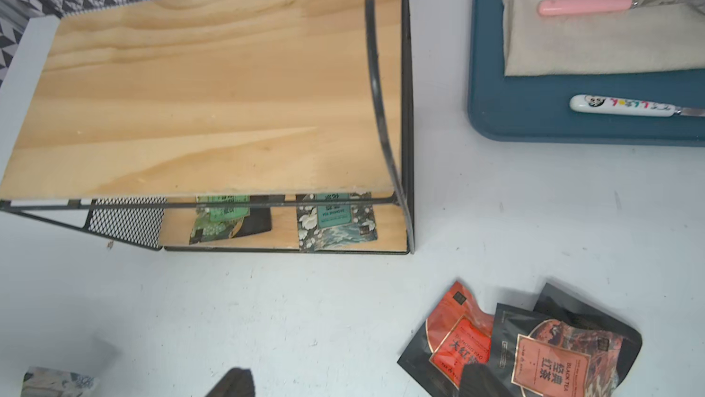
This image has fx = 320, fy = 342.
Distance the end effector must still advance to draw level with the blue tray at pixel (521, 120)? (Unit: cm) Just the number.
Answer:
26.0
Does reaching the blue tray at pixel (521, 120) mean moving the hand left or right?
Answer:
right
